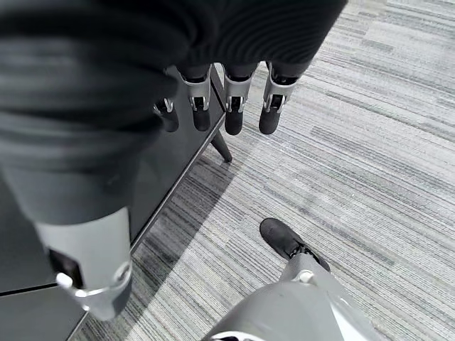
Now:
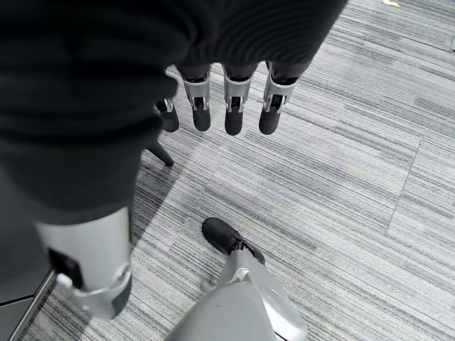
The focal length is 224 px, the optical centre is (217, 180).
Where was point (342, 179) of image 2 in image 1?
[431, 186]
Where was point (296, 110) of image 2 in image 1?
[374, 104]
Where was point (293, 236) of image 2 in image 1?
[366, 248]
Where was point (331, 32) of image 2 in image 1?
[419, 16]
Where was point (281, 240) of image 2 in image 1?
[351, 250]
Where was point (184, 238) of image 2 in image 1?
[240, 236]
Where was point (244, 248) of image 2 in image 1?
[308, 253]
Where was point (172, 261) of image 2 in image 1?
[227, 257]
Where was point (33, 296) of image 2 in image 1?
hidden
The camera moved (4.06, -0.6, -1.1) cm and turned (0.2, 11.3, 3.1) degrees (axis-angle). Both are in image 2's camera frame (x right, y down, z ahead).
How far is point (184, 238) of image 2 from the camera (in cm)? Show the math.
In image 1: (240, 236)
Lens distortion: small
Corrected for the turn = (240, 236) rotated by (-0.2, -11.3, -3.1) degrees = (199, 237)
Disparity in x = 199 - 184 = 15 px
Pixels from centre = 199 - 217 = -18 px
Depth = (focal length * move right - pixels from centre * move ahead) / disparity = (224 * 4.06 - (-18) * (-1.1)) / 15 = (909.44 - 19.8) / 15 = 889.64 / 15 = 59.3 cm
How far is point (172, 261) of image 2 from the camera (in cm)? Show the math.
In image 1: (227, 257)
Lens distortion: small
Corrected for the turn = (227, 257) rotated by (-0.2, -11.3, -3.1) degrees = (187, 259)
Disparity in x = 187 - 172 = 15 px
Pixels from centre = 187 - 217 = -30 px
Depth = (focal length * move right - pixels from centre * move ahead) / disparity = (224 * 4.06 - (-30) * (-1.1)) / 15 = (909.44 - 33) / 15 = 876.44 / 15 = 58.4 cm
